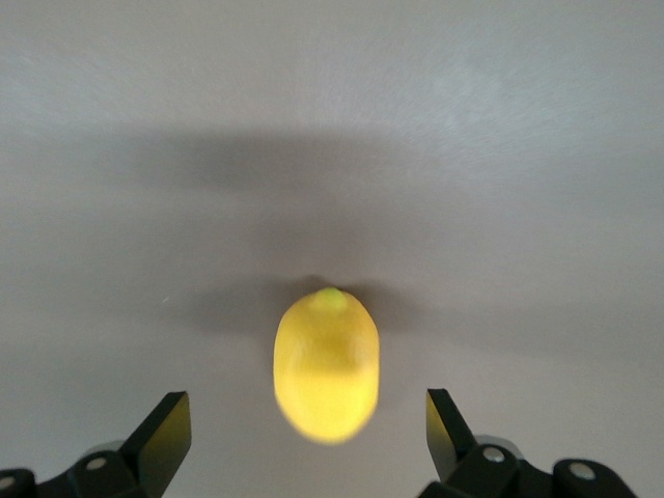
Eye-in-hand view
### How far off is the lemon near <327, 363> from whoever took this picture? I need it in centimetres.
20.1

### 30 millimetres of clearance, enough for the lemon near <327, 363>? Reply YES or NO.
NO

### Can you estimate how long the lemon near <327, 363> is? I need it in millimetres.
85

